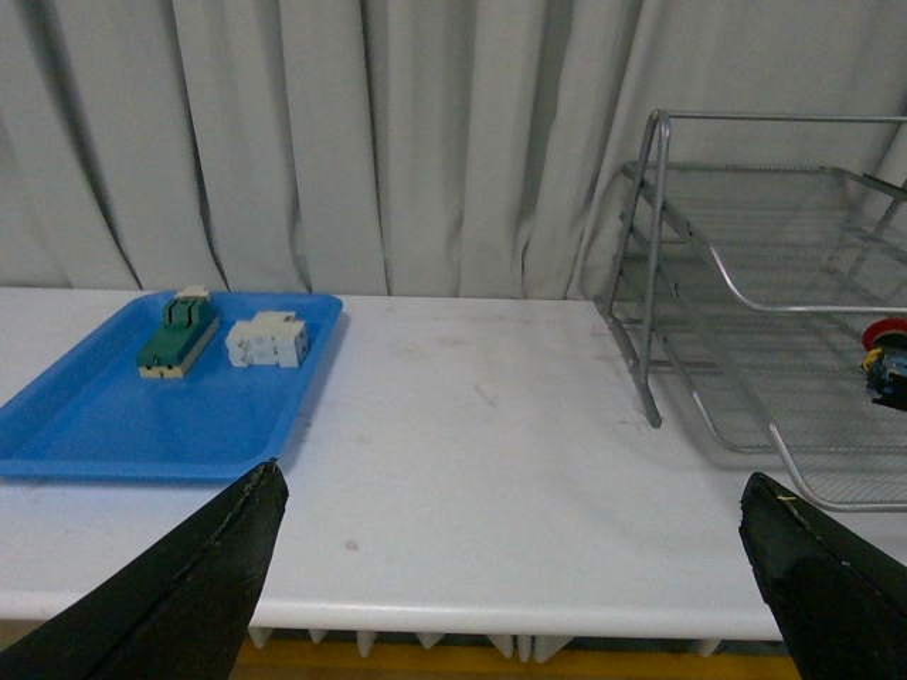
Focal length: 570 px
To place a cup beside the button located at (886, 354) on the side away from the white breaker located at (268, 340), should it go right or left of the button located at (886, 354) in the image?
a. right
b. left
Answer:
a.
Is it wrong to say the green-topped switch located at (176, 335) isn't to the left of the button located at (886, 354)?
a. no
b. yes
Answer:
b.
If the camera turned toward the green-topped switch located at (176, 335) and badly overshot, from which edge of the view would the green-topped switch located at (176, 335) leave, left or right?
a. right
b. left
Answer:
a.
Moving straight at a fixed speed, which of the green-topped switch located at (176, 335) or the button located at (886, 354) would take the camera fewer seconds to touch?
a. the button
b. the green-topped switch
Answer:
a.
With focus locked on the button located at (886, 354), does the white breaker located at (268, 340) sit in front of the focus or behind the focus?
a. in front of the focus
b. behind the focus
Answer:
b.
